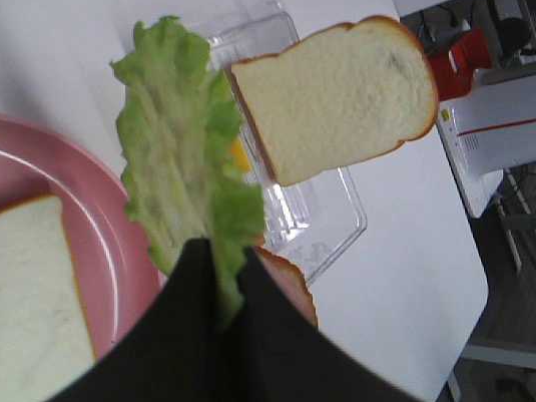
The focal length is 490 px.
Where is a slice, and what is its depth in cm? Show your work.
Location: (332, 102)
Endpoints: (254, 129), (426, 64)
Size in the image = sqrt((426 - 254)**2 + (129 - 64)**2) = 184 px
Physical size ~ 13.0 cm
Depth = focal length * physical size / size in the image = 490 * 13.0 / 184 = 34.6 cm
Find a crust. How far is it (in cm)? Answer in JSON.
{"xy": [397, 27], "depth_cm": 33.8}
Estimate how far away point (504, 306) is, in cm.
251.0
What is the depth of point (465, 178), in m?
1.793
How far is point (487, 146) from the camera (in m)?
1.699
